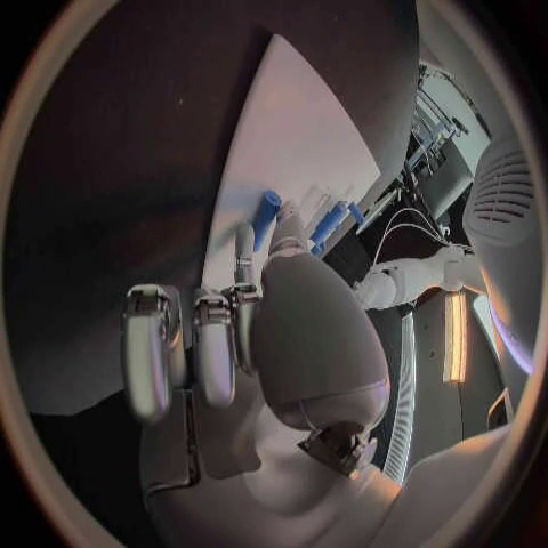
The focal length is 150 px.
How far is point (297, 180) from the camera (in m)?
0.13
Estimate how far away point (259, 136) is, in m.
0.07
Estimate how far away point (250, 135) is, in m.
0.07
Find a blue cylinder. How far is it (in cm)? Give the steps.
Location: (331, 219)
Edges: (312, 241), (345, 205)
Apparent span = sqrt((345 - 312)^2 + (241 - 205)^2) = 49 px
Actual span ≈ 6.0 cm
Distance from the camera = focal length * actual span / apparent span = 150 * 6.0 / 49 = 18.4 cm
